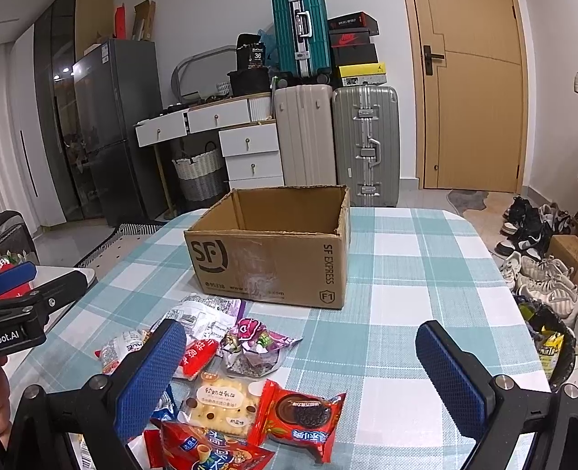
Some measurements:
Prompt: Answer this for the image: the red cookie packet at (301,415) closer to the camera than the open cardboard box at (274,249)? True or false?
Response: true

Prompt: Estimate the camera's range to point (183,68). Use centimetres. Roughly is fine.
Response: 178 cm

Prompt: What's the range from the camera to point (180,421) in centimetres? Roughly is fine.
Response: 20 cm

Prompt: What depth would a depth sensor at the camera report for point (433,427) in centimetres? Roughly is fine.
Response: 19 cm

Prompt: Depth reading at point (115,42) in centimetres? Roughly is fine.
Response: 136 cm

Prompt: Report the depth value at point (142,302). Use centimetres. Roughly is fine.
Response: 40 cm

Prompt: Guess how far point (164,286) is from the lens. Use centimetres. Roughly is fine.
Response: 44 cm

